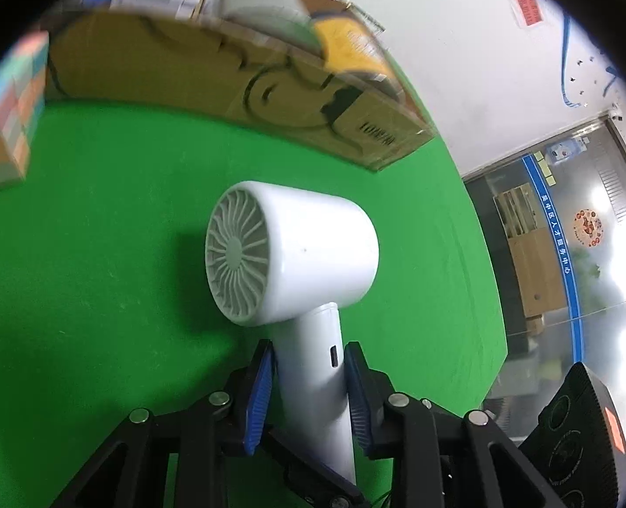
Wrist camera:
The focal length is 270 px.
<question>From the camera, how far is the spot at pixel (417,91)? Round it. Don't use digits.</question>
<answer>one hundred ten centimetres</answer>
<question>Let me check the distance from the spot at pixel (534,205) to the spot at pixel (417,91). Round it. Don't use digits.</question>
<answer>one hundred forty-three centimetres</answer>
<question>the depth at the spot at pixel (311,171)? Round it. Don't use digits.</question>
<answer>twenty-one centimetres</answer>
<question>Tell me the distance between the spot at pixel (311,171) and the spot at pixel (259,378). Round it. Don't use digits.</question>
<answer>sixteen centimetres</answer>
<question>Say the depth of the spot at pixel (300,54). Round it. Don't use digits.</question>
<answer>twelve centimetres</answer>
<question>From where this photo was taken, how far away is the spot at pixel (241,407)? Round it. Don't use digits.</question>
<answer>seven centimetres</answer>
